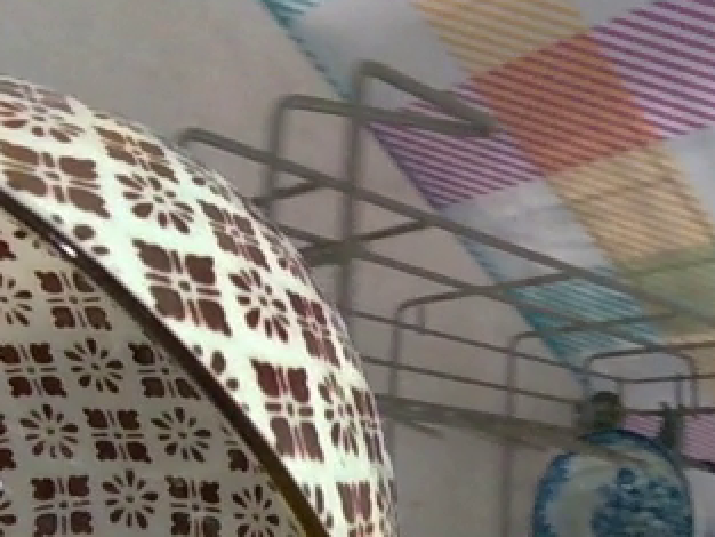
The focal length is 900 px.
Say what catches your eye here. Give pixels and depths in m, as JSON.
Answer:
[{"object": "rack", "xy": [412, 254], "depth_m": 0.613}, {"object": "blue-white bowl", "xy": [617, 517], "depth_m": 0.591}]

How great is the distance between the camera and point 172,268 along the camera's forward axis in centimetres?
7.3

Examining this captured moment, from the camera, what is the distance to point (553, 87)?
540 millimetres

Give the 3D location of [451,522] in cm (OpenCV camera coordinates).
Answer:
(6.0, 16.1, 56.7)

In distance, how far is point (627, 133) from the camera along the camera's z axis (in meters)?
0.543

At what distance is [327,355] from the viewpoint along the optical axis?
0.278ft

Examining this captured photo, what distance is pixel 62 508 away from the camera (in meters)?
0.142

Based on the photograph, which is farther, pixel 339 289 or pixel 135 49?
pixel 339 289

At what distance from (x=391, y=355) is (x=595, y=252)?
0.561 ft

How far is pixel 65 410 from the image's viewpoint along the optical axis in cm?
14.0

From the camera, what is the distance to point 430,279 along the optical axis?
622mm

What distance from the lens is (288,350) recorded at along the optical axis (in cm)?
7.8

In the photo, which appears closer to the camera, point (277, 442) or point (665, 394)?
point (277, 442)

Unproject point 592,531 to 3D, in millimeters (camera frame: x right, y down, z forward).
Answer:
(158, 176, 595)

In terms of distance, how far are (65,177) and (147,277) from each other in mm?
11

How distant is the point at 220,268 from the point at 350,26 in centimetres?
51.2

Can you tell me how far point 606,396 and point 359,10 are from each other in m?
0.353

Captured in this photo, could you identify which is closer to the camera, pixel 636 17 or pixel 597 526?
pixel 636 17
